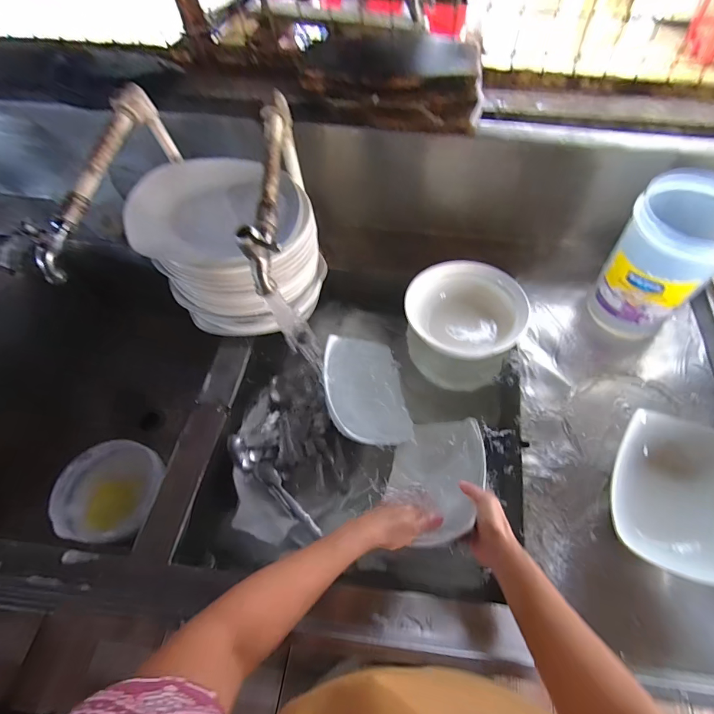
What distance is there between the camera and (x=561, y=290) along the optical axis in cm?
74.6

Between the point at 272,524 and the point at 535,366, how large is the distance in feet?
1.709

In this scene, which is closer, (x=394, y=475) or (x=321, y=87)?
(x=394, y=475)

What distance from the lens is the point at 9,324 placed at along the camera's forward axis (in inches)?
34.28

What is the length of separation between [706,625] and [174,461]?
80.3 centimetres

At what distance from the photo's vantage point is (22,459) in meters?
0.943

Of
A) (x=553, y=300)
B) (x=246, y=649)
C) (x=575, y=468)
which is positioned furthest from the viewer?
(x=553, y=300)

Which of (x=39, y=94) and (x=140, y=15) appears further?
(x=140, y=15)

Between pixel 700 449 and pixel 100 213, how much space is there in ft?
3.947

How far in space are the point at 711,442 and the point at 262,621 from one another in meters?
0.624

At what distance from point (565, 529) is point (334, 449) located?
0.381 meters

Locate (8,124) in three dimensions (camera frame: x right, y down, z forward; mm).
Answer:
(-637, -422, 805)

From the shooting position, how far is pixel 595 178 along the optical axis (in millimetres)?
738

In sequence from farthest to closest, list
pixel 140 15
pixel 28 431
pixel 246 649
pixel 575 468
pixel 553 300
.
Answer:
pixel 140 15 > pixel 28 431 > pixel 553 300 > pixel 575 468 > pixel 246 649

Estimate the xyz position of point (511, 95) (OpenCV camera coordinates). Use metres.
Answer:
(0.287, -0.469, 0.710)

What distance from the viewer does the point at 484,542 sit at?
0.465 metres

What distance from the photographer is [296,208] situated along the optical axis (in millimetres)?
618

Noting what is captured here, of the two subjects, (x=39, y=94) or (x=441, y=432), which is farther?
(x=39, y=94)

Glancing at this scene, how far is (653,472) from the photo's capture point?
49.8 cm

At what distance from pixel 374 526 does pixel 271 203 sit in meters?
0.433

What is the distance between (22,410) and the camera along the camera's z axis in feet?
3.042

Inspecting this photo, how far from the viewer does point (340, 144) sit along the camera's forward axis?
3.105ft

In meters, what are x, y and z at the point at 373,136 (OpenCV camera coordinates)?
(0.046, -0.490, 0.903)
